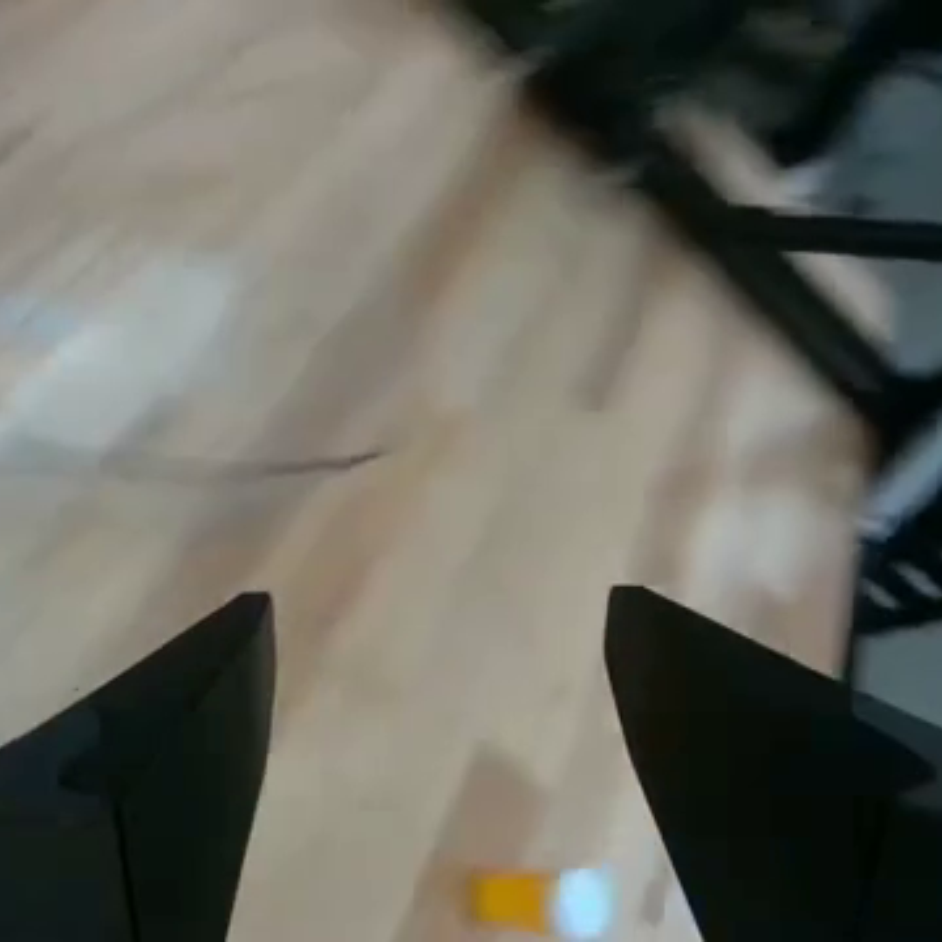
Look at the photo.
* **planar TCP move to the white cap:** 7.7 cm to the right / 21.8 cm down.
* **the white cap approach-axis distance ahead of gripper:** 16.1 cm.
